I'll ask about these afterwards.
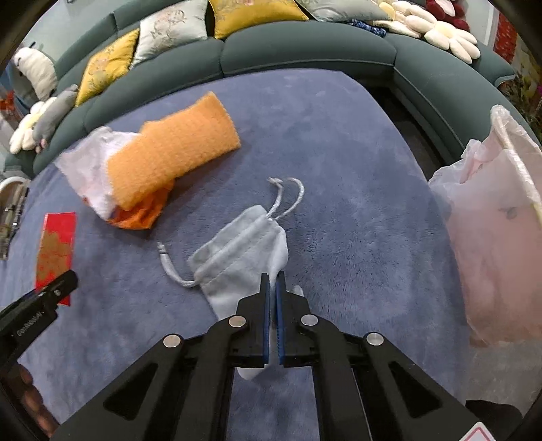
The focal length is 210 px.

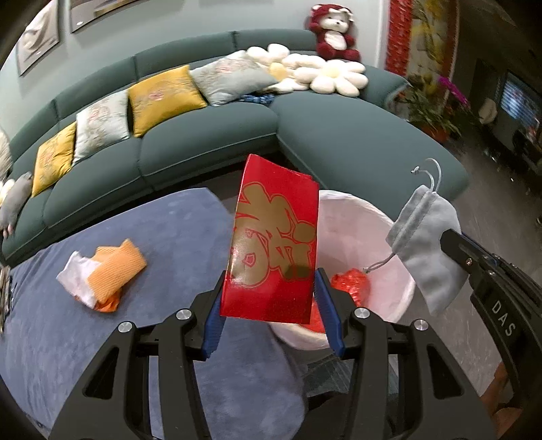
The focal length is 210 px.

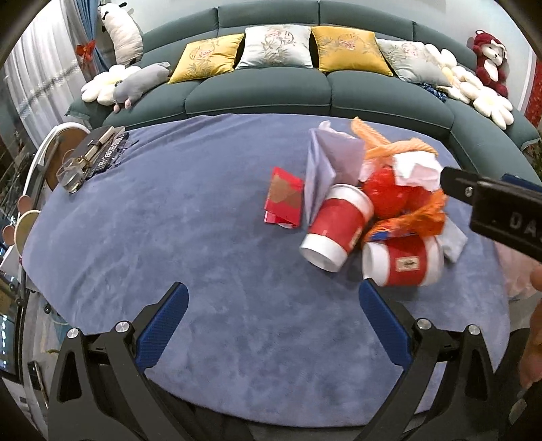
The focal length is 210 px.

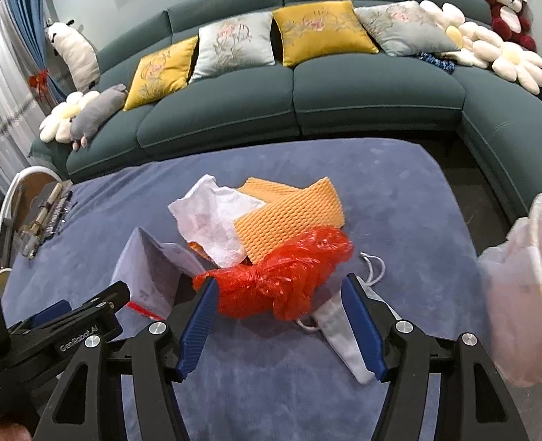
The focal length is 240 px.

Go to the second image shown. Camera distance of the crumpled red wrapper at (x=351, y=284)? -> 343 mm
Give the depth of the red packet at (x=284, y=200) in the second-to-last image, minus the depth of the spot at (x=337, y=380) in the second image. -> -237 mm
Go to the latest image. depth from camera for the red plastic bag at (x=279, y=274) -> 197 mm
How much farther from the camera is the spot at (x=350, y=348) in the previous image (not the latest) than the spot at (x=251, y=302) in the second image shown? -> 92 mm
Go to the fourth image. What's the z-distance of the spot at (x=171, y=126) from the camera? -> 878 mm
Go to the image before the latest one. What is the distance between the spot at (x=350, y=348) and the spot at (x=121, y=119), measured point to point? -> 1413 mm
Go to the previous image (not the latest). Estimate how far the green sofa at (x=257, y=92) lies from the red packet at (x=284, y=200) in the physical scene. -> 766 mm
